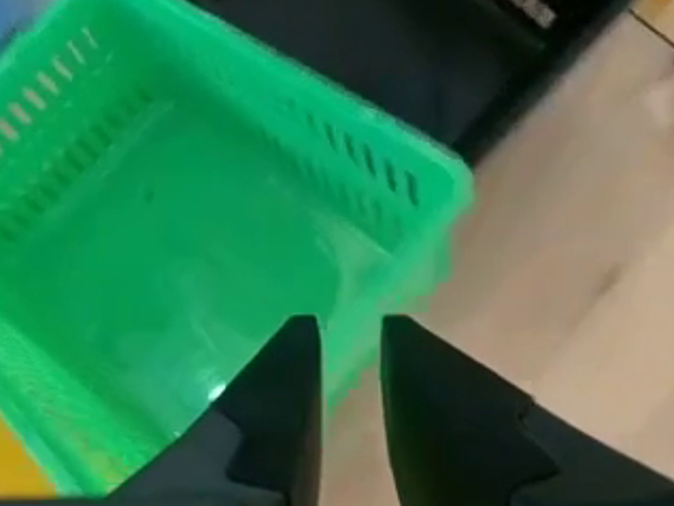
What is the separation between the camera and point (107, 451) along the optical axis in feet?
0.622

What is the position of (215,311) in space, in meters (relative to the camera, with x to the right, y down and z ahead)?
(-0.046, 0.022, 0.254)

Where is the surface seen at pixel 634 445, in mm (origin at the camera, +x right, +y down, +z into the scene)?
(122, 79, 290)

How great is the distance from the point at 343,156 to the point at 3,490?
0.570 ft

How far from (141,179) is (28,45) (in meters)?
0.071

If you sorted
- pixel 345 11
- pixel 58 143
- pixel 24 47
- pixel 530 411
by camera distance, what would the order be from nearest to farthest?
pixel 530 411, pixel 24 47, pixel 58 143, pixel 345 11

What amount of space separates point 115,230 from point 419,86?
0.132 metres

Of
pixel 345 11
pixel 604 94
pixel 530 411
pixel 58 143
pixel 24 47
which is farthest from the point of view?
pixel 604 94

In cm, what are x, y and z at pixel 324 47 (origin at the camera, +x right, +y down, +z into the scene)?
(-0.6, -8.3, 27.2)

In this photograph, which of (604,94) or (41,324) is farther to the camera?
(604,94)

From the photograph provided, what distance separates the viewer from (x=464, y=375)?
0.082 metres

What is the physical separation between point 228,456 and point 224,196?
20.5 cm

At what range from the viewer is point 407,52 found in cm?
27.2

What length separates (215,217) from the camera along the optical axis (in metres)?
0.259

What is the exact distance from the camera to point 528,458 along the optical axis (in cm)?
6.4

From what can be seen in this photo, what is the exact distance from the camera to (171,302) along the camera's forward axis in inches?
9.97

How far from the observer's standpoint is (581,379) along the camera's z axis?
11.56 inches

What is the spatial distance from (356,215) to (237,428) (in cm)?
18.1

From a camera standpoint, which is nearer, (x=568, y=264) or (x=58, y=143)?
(x=58, y=143)

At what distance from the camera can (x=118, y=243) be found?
255 millimetres

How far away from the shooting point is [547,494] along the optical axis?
5.8 cm

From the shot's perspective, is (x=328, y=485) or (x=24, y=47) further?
(x=328, y=485)

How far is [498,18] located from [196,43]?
132 millimetres
